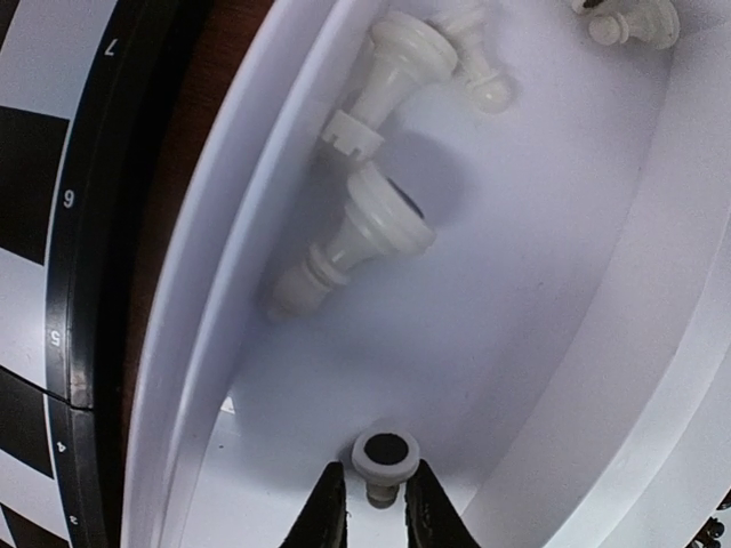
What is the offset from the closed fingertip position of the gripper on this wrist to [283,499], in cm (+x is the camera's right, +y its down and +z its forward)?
(-2.6, 0.9, 0.1)

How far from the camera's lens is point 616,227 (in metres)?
0.09

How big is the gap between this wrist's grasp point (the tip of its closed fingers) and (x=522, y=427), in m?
0.04

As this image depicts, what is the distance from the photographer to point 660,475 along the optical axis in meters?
0.11

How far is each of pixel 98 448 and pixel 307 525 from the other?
6.0cm

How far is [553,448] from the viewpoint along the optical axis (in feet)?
0.27

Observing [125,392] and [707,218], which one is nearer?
[707,218]

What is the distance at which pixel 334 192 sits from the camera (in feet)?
0.25

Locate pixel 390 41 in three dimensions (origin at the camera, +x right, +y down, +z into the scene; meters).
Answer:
(0.003, -0.041, 0.061)

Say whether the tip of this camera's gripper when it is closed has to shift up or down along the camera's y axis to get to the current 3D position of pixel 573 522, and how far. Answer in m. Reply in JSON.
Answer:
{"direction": "down", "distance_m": 0.037}

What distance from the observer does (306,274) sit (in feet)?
0.24

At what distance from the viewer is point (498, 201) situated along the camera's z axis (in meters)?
0.08

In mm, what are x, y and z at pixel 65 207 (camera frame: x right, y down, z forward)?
(-63, -13, 62)

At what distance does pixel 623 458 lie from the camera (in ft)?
0.34

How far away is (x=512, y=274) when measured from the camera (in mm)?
86

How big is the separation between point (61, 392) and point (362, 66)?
3.89 inches

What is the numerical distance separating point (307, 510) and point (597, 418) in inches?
2.58

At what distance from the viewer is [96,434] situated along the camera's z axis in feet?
0.24

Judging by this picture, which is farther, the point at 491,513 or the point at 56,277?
the point at 491,513

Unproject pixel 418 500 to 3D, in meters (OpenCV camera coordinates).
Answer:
(0.010, 0.049, 0.073)

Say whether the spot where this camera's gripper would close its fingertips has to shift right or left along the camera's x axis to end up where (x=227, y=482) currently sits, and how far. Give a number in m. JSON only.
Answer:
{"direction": "left", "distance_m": 0.041}

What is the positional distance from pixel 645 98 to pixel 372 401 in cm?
10.8

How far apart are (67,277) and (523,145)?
10.4 cm

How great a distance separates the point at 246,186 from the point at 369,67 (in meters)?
0.04
